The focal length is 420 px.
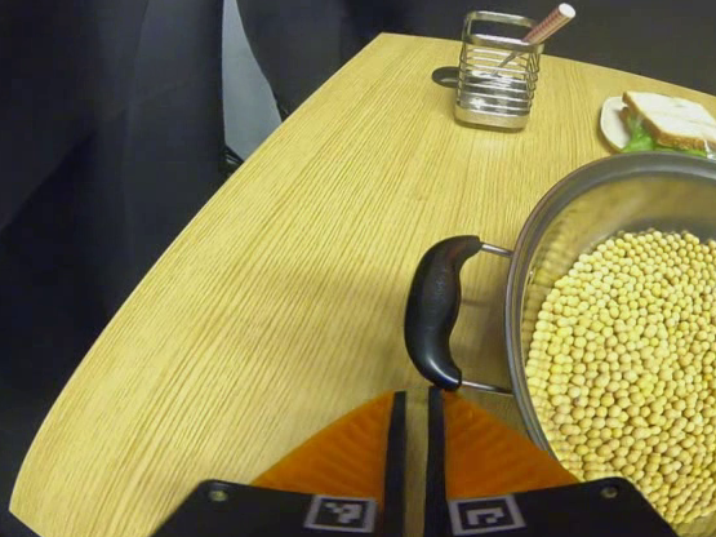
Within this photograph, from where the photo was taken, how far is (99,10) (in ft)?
1.100

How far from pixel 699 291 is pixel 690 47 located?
514 mm

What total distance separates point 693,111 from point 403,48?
0.360 m

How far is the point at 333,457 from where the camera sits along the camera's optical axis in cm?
10.4

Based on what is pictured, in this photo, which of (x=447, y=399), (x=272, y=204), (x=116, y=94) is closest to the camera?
(x=447, y=399)

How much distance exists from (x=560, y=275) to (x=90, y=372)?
0.276 meters

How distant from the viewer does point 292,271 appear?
0.240 meters

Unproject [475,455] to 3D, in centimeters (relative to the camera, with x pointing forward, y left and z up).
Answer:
(10.1, -3.0, -6.1)

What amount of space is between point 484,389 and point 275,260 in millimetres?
145

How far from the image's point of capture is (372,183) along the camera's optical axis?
0.934 feet

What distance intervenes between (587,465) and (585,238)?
0.144 meters

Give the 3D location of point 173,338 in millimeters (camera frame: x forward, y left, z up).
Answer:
(212, 104, -48)

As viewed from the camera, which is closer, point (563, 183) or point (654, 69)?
point (563, 183)

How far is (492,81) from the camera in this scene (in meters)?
0.294

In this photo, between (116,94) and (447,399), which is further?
(116,94)

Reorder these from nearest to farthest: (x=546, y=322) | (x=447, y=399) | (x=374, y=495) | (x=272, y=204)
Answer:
(x=374, y=495) → (x=447, y=399) → (x=546, y=322) → (x=272, y=204)

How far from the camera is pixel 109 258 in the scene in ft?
1.754

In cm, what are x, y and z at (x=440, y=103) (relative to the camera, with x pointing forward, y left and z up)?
(35.1, -7.7, 17.6)

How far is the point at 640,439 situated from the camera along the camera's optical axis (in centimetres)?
15.2

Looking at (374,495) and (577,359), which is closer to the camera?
(374,495)

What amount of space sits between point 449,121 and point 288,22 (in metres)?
0.414

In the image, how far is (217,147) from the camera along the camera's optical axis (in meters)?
0.600

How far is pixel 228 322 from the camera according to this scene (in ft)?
0.722
